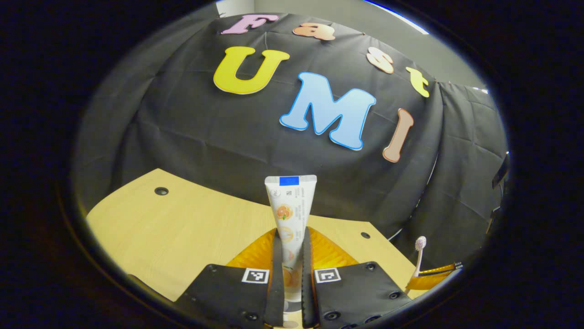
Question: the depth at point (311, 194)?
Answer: Approx. 0.104 meters

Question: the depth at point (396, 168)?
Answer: Approx. 0.612 meters

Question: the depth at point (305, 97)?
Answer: Approx. 0.534 meters

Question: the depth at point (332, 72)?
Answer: Approx. 0.492 meters

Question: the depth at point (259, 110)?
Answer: Approx. 0.543 meters

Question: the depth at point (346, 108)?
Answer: Approx. 0.550 meters

